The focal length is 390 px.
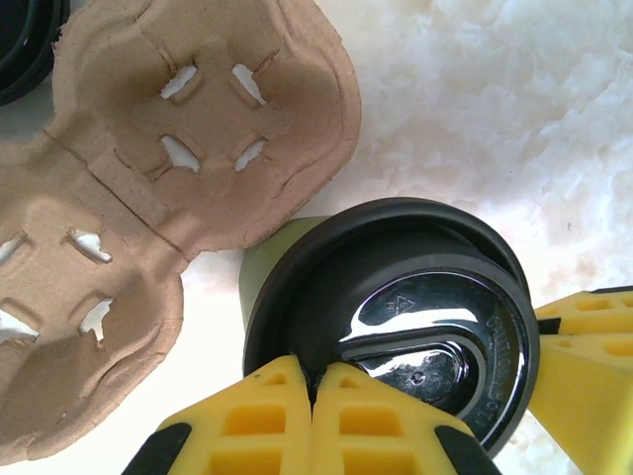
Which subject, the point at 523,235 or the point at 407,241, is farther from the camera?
the point at 523,235

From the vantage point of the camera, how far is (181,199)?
0.19m

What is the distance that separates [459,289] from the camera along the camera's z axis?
97 mm

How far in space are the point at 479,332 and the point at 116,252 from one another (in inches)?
6.37

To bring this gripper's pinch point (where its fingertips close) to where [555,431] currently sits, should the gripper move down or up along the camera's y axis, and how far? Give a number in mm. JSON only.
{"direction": "down", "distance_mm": 19}

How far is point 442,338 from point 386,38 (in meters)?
0.18

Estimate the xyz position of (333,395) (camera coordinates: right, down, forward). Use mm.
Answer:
(5, 30, 74)

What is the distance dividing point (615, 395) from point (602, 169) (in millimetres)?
245

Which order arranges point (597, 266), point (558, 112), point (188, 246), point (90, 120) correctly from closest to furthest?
1. point (90, 120)
2. point (188, 246)
3. point (558, 112)
4. point (597, 266)

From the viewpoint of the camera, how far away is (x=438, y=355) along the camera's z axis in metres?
0.10

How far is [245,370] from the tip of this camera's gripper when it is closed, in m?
0.02

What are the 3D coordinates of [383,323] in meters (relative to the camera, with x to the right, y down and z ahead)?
(0.018, 0.020, 0.094)

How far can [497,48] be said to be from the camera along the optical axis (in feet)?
0.77

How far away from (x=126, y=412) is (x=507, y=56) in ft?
0.98

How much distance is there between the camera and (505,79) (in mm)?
240

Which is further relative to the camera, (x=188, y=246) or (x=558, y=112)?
(x=558, y=112)

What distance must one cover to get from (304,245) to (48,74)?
152 mm

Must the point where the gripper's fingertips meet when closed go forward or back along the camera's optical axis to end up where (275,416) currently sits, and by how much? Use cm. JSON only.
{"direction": "back", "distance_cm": 2.1}

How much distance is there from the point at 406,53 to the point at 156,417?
240mm

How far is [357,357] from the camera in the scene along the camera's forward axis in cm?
9.2

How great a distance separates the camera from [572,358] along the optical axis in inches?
4.00

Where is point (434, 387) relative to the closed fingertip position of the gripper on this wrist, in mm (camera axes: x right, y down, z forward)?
(33, 5, 10)

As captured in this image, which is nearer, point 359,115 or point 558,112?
point 359,115

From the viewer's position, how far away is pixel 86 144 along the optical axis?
5.52 inches

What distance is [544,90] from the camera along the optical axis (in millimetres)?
250

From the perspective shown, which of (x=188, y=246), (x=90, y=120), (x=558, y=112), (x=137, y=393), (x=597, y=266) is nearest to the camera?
(x=90, y=120)

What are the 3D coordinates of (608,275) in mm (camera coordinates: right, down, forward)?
(225, 26, 290)
